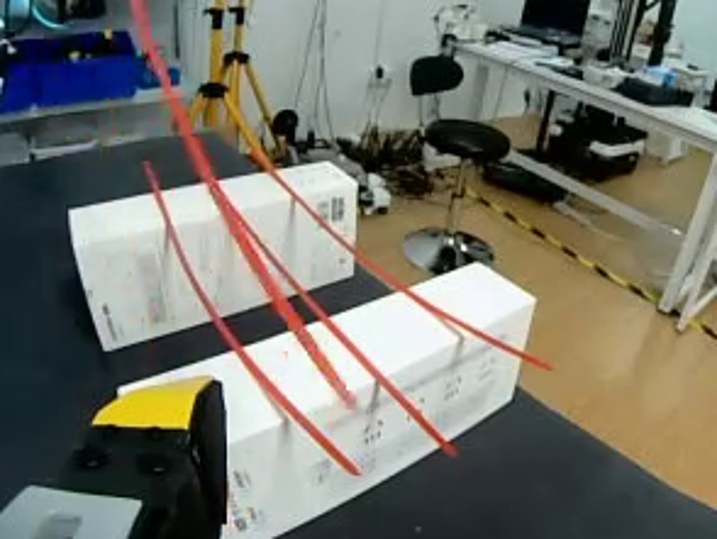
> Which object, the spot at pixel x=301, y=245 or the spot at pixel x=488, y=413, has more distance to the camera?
the spot at pixel x=301, y=245
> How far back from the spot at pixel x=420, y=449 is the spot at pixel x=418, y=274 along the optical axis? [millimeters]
around 1618 mm
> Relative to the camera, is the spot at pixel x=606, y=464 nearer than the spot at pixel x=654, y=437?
yes
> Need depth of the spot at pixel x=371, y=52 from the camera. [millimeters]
around 2809 mm
